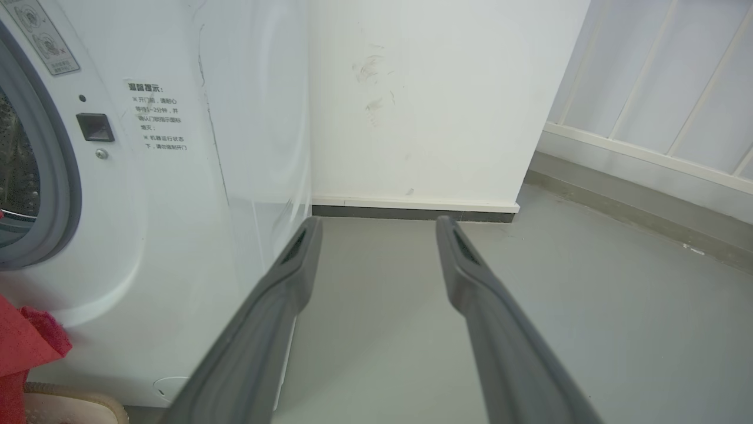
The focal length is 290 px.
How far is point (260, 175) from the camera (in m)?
0.34
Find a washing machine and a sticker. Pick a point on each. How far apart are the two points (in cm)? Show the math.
Washing machine: pixel (155, 192), depth: about 23.5 cm
Sticker: pixel (155, 105), depth: about 19.9 cm
Offset in the image plane: about 6.5 cm
Depth offset = 23.5 - 19.9 = 3.6 cm
Total distance = sqrt(offset in the image plane^2 + depth offset^2) = sqrt(6.5^2 + 3.6^2) = 7.4 cm
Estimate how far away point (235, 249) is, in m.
0.28
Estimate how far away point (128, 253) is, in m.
0.29
